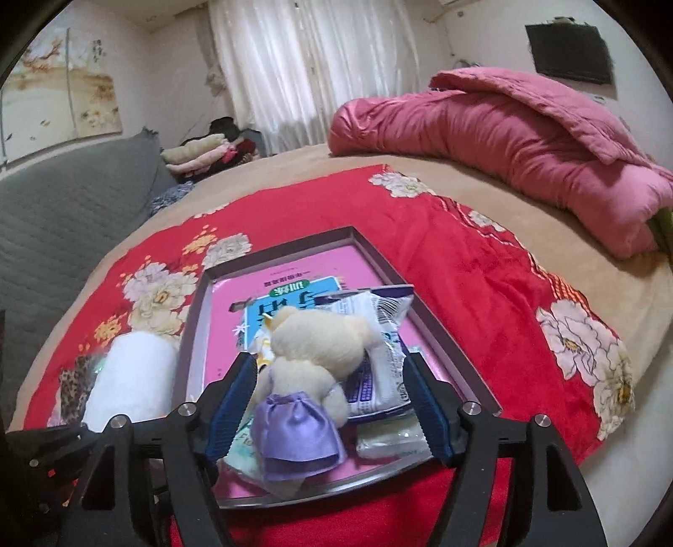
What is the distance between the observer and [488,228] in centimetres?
33.0

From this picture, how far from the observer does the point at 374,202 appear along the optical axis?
1.638 feet

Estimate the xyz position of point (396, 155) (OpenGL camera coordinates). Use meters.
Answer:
(0.254, 0.521, -0.899)

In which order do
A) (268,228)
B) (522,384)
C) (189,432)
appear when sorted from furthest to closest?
(268,228) → (522,384) → (189,432)

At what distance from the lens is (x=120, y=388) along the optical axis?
0.460 ft

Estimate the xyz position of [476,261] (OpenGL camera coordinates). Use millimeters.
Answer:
(180, 33, -286)

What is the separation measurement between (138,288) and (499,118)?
90.2 cm

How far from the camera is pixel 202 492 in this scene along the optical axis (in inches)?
1.64

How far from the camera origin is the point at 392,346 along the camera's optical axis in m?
0.149

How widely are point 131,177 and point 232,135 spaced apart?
1.311 metres

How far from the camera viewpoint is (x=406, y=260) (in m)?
0.308

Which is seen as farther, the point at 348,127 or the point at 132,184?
the point at 132,184

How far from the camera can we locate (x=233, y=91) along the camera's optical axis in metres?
1.940

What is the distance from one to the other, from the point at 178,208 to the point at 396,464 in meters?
1.203

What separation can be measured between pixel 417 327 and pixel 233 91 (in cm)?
287.7

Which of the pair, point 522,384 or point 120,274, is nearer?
point 522,384

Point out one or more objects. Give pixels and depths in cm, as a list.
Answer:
- white-blue packet (378, 336): 15.4 cm
- purple skirt (297, 431): 10.9 cm
- tray (274, 252): 35.5 cm
- pink quilt (504, 131): 40.8 cm

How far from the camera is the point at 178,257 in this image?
0.508 meters
